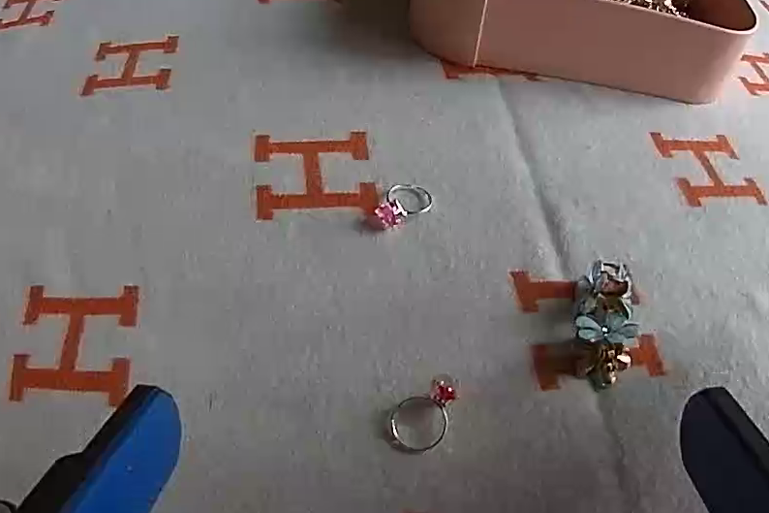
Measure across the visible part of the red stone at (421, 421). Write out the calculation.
Real size: about 2.2 cm
Edge pixels: (389, 441), (453, 403)
Size in the image = sqrt((453 - 389)^2 + (441 - 403)^2) = 74 px
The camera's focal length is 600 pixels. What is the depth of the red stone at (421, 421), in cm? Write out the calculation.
Distance = focal length * real size / size in the image = 600 * 2.2 / 74 = 17.8 cm
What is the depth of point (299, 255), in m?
0.199
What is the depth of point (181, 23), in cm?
27.8
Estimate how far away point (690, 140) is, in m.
0.256
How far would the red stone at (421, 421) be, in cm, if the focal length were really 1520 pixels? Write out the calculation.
Distance = focal length * real size / size in the image = 1520 * 2.2 / 74 = 45.2 cm
